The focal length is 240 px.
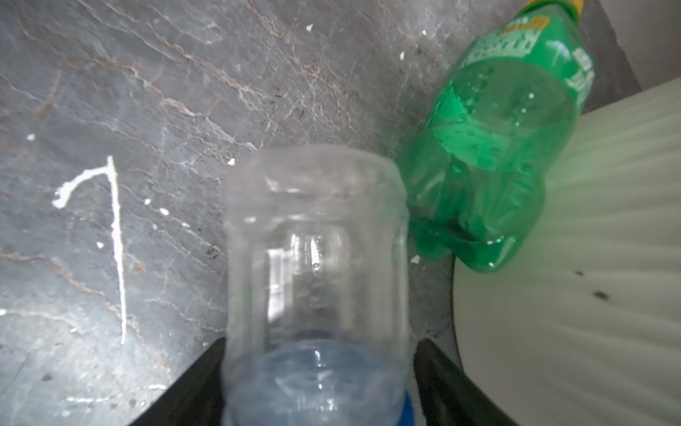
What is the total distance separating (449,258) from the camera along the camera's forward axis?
14.8cm

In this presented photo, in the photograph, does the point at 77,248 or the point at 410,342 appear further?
the point at 410,342

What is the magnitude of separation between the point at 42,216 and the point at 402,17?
0.651 feet

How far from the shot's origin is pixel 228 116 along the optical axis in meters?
0.112

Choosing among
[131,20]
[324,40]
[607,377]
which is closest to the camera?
[607,377]

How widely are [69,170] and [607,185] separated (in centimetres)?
20.8

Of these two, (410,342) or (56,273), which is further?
(410,342)

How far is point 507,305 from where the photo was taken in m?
0.112

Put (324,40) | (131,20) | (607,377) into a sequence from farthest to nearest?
(324,40), (131,20), (607,377)

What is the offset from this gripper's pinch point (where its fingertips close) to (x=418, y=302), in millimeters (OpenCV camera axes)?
(55, -1, 45)

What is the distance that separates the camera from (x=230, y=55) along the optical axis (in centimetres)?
11.3

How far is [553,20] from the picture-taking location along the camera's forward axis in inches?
3.92

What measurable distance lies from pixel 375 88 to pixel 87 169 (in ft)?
0.458

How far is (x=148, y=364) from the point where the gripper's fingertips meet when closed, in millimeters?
72

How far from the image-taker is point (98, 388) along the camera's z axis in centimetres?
9.3

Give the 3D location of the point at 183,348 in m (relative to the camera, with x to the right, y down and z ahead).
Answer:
(-0.061, 0.054, 0.102)

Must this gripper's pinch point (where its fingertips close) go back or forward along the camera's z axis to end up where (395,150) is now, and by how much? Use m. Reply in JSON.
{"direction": "forward", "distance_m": 0.045}

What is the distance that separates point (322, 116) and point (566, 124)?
0.345 feet

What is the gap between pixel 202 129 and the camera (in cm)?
10.8

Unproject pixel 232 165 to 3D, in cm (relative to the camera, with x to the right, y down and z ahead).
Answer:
(-4.3, -2.1, 11.1)

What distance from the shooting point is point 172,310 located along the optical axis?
0.101 metres

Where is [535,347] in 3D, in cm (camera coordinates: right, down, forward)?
(8.9, 5.3, 10.1)

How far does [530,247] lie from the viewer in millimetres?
107

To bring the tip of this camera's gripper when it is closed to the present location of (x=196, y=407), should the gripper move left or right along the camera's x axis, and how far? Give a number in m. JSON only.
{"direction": "left", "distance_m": 0.035}

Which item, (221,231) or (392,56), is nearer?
(221,231)

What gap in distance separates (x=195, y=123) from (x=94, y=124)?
0.120ft

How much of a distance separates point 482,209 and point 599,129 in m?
0.083
